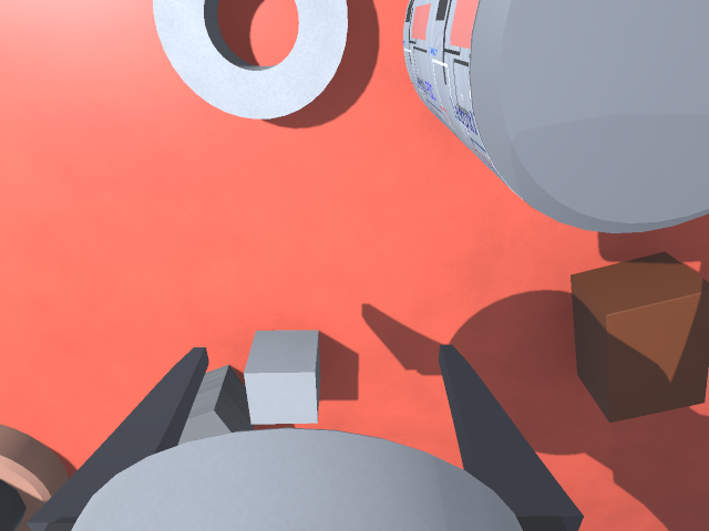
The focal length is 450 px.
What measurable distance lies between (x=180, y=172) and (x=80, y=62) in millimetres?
53

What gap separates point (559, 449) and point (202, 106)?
28.3 cm

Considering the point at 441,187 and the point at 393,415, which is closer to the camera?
the point at 441,187

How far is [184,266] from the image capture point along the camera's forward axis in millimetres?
218

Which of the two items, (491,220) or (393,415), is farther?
(393,415)

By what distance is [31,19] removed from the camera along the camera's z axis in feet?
0.55

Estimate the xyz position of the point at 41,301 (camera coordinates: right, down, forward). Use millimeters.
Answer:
(-156, 18, 226)

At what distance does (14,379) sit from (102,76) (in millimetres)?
178

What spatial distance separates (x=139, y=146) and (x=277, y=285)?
87 millimetres

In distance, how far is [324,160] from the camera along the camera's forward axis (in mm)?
196

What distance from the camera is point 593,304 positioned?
0.21 meters

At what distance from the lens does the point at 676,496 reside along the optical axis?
1.019 feet

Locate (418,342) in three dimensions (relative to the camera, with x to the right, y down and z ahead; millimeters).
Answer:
(34, 41, 243)

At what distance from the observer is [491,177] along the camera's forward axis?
20.1cm

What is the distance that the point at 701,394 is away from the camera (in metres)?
0.22

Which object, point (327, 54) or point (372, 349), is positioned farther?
point (372, 349)

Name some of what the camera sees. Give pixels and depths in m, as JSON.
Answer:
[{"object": "can", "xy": [575, 102], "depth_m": 0.081}, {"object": "cube", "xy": [284, 377], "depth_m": 0.210}, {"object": "block", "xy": [641, 335], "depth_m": 0.199}]

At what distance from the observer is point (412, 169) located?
19.8cm
